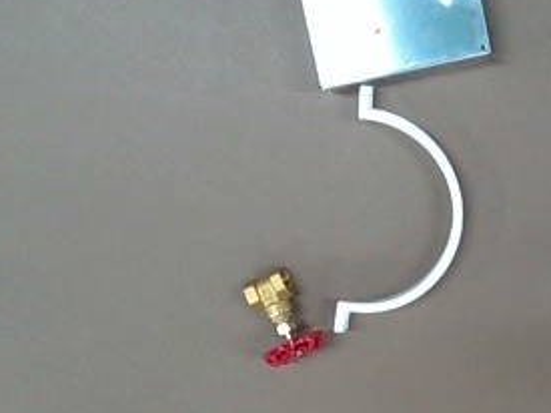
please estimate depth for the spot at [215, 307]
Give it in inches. 26.5 inches.
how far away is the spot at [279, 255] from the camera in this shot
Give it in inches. 25.8 inches.
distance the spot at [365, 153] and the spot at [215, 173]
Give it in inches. roughly 4.9 inches
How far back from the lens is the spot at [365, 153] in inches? Approximately 24.7 inches.
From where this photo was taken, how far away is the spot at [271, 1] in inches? 24.9 inches.
